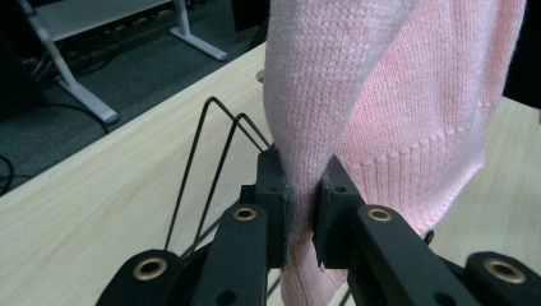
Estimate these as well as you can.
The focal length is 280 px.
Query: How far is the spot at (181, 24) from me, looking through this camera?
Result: Maybe 189 centimeters.
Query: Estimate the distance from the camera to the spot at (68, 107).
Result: Estimated at 149 centimeters.
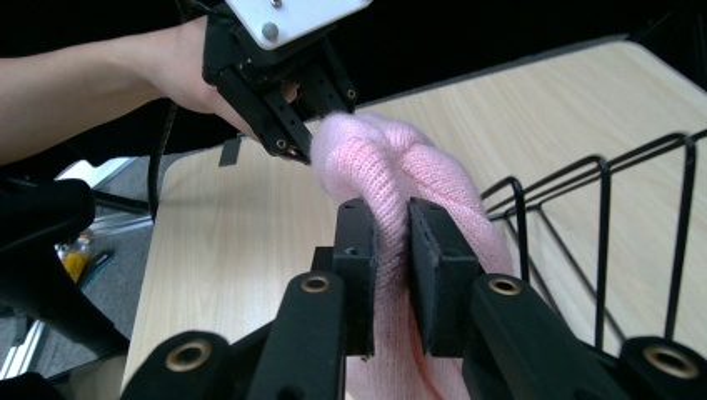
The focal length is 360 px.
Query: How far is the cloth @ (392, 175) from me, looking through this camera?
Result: Maybe 11 centimeters.
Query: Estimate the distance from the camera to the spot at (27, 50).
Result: Estimated at 95 centimeters.
